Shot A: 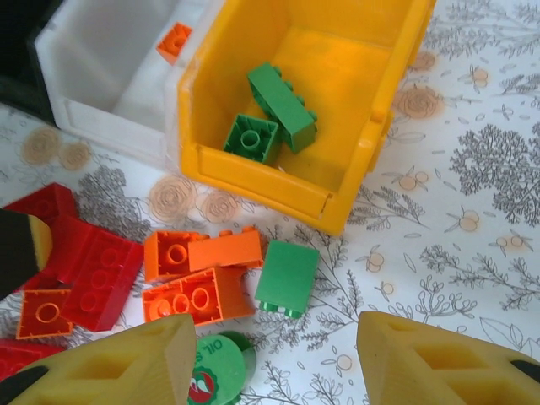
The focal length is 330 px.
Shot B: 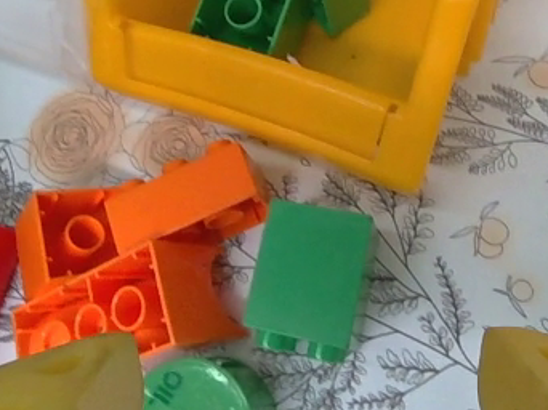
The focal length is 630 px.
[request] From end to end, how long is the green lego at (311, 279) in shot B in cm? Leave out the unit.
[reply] 4.7
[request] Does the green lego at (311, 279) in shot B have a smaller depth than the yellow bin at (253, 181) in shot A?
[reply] Yes.
